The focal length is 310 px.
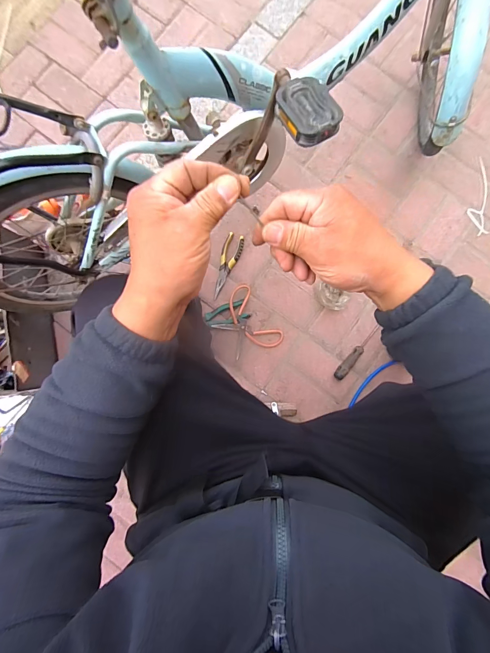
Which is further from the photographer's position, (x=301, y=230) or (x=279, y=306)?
(x=279, y=306)

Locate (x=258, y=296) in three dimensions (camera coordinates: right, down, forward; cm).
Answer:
(3.8, -8.6, 89.8)

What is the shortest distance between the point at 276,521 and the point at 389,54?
1.259 metres

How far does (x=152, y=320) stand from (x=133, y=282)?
0.035 metres

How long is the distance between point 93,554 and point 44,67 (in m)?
1.242

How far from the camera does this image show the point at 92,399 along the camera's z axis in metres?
0.267

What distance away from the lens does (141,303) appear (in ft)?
0.849

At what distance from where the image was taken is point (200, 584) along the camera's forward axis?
21.0 cm

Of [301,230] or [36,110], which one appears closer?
[301,230]

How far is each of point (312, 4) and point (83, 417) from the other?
1.302m

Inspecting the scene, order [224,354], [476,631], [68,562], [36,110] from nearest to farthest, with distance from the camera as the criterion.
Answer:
1. [476,631]
2. [68,562]
3. [36,110]
4. [224,354]

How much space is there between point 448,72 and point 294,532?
824 mm

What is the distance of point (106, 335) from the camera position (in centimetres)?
26.3

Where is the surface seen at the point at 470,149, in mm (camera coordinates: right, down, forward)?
(661, -521, 923)

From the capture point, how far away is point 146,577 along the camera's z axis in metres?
0.221

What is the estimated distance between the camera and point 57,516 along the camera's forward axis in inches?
10.00

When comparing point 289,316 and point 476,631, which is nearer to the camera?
point 476,631

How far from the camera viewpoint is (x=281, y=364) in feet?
2.894

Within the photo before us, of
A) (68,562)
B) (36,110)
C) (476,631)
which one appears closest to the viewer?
(476,631)

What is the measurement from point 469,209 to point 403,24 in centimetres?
58.5

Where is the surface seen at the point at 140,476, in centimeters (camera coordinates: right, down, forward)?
(-13.6, 19.5, 40.9)

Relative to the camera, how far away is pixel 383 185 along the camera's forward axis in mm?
904

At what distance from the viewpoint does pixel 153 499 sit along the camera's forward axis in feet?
1.353
